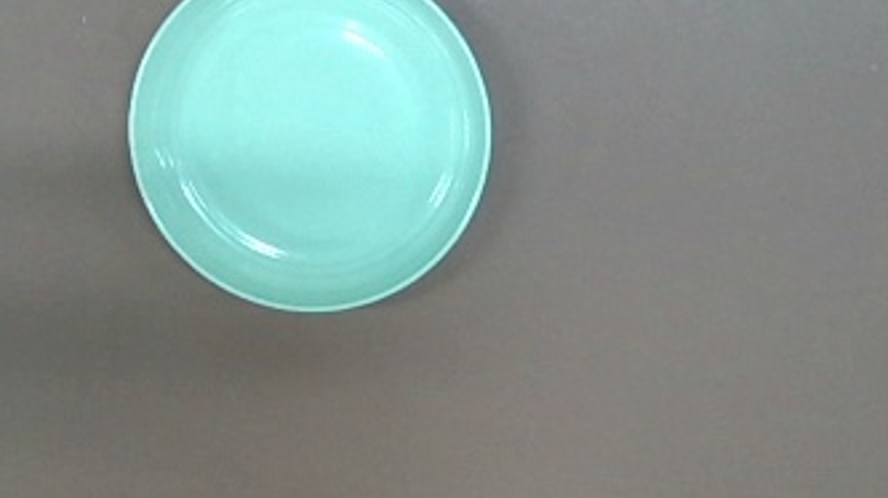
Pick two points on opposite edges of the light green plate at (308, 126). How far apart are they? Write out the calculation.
True size ≈ 19.8 cm
Opposite edges: (129, 131), (489, 131)
Apparent size = 489 - 129 = 360 px
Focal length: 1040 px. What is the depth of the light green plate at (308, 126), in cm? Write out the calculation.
Distance from the camera = focal length · true size / apparent size = 1040 · 19.8 / 360 = 57.2 cm
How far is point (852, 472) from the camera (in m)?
0.61
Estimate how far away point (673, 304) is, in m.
0.60
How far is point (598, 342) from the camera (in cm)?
60.6
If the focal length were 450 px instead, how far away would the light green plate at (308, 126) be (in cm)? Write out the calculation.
Distance from the camera = focal length · true size / apparent size = 450 · 19.8 / 360 = 24.8 cm
